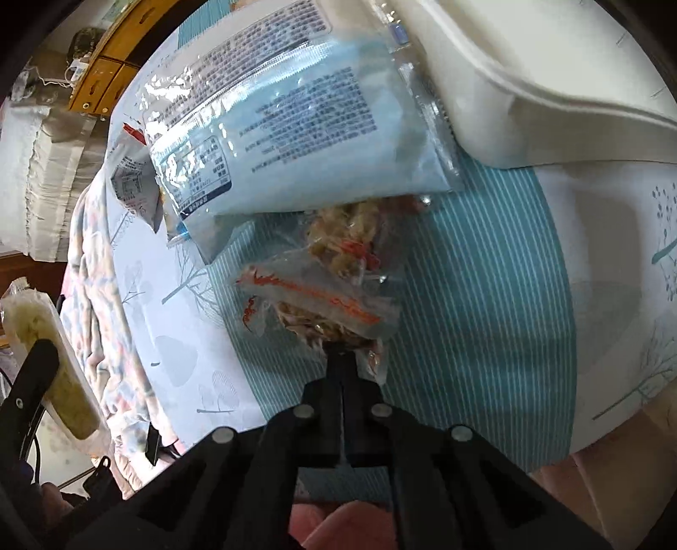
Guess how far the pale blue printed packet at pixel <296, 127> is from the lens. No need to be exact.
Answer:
96 mm
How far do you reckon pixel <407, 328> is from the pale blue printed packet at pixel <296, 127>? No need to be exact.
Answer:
125 mm
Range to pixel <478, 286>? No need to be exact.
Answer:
132 mm
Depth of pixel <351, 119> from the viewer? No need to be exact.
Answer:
92 mm
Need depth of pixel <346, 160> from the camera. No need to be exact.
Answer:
102 mm
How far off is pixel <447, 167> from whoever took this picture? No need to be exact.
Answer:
104 mm
